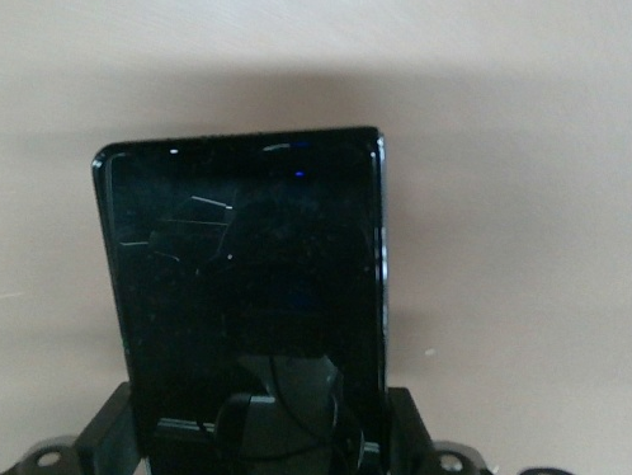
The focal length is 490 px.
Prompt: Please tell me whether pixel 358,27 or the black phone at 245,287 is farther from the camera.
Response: pixel 358,27

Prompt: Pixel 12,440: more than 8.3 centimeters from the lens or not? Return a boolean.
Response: true

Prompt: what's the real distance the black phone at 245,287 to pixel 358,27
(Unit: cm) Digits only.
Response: 9.1

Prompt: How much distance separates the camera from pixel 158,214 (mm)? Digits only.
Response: 116

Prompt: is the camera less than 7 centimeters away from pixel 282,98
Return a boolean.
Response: false

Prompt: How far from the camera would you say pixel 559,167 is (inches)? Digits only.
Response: 6.8

